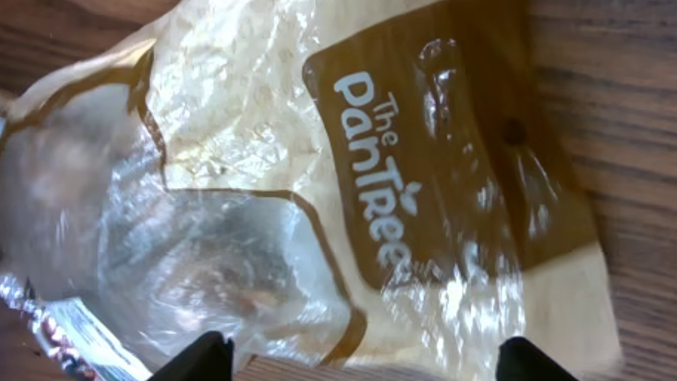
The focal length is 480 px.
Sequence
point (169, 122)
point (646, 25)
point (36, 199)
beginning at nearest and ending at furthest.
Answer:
point (646, 25)
point (169, 122)
point (36, 199)

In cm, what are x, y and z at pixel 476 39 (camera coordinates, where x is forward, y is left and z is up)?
(12.4, -3.7, 4.0)

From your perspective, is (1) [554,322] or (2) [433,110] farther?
(1) [554,322]

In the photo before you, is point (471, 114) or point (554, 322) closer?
point (471, 114)

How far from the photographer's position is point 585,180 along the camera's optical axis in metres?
0.135

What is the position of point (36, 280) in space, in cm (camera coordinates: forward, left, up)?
(17.2, 10.3, -3.1)

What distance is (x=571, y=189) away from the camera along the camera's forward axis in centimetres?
13.6

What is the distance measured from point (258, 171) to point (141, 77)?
0.141 ft

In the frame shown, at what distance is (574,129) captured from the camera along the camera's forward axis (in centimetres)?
13.0

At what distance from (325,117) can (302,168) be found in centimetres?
1.5

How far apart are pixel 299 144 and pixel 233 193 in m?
0.024

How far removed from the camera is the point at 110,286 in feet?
0.524

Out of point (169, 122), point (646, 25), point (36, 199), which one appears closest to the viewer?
point (646, 25)

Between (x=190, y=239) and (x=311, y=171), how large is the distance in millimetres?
43

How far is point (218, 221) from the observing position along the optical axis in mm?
143

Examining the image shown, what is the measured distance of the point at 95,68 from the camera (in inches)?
5.91

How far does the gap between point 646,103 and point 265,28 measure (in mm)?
104

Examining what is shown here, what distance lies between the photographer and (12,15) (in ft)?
0.594

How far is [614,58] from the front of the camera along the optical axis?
0.120m

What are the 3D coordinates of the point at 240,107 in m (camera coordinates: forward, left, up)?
(0.134, 0.026, 0.023)

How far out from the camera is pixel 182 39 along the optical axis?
0.134 meters

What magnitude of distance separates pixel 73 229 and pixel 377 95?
0.105 meters

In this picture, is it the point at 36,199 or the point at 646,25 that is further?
the point at 36,199
